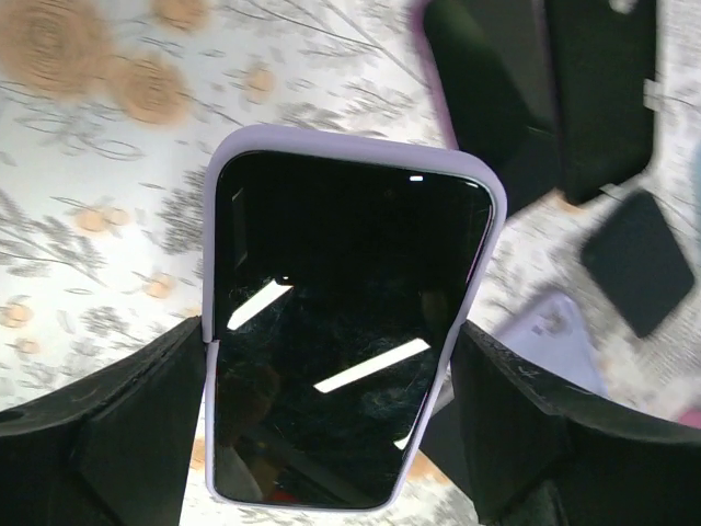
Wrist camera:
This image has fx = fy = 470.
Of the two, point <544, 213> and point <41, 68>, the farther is point <544, 213>.
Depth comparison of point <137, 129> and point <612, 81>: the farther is point <612, 81>.
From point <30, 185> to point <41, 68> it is 5.1 centimetres.
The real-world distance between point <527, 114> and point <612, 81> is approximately 6.8 centimetres.
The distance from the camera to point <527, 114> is 28.6 centimetres.
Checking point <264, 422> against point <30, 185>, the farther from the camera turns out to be point <30, 185>.
